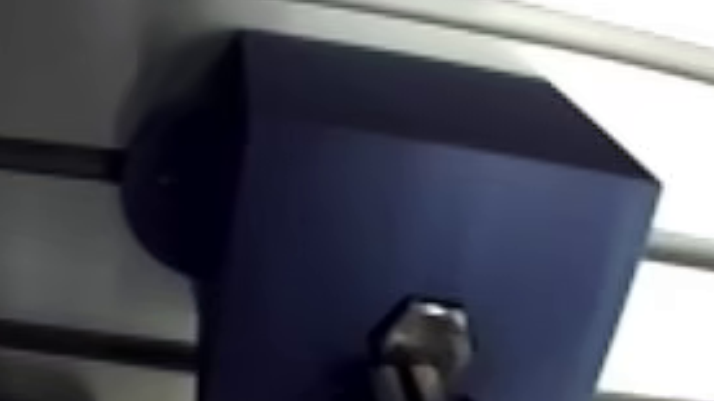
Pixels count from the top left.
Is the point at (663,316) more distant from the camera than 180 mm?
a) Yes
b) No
a
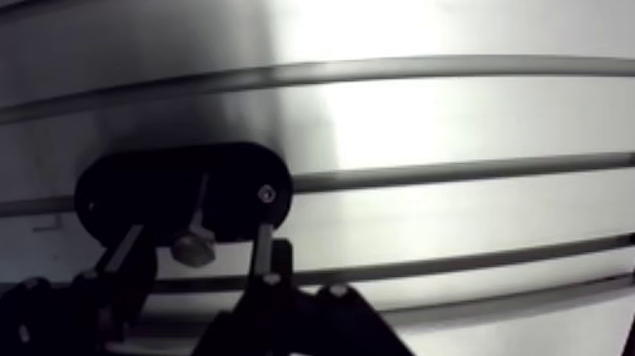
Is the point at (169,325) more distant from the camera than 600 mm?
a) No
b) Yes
a
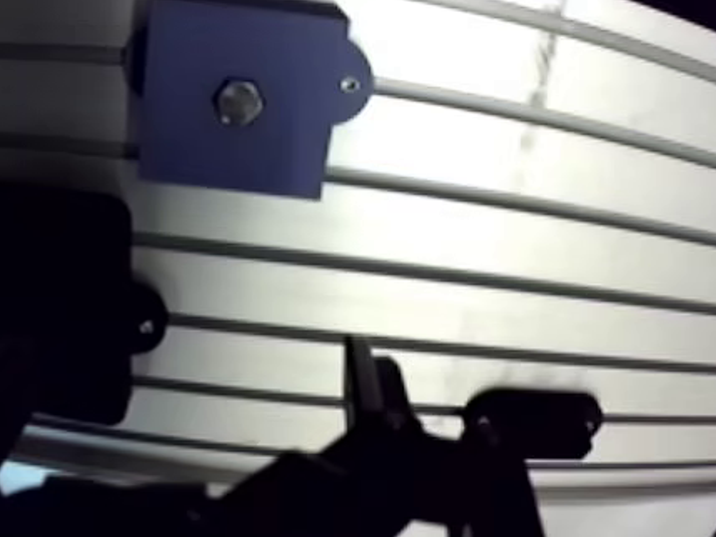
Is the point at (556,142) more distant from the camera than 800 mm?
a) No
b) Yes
a
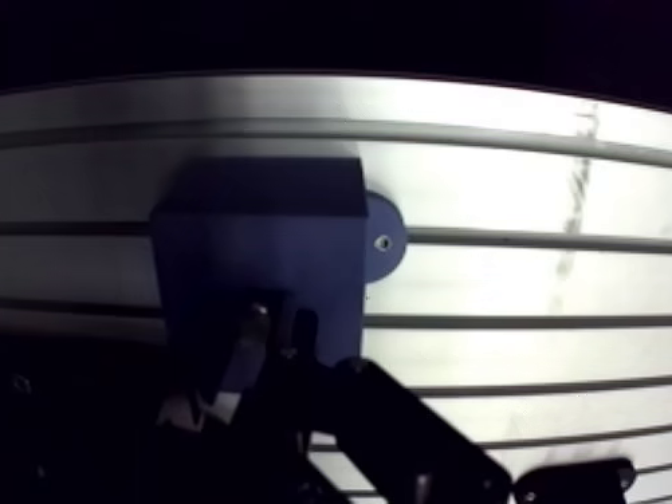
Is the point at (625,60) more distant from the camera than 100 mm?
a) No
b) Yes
b
